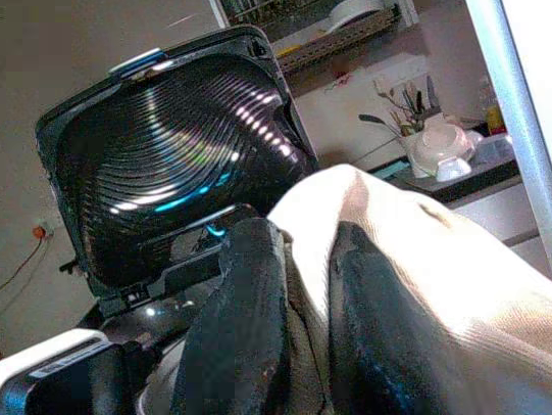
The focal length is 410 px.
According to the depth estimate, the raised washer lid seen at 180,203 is 70.6 cm from the camera.
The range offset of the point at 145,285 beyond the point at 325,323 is 67.0 cm.
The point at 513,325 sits 8.8 cm from the camera.
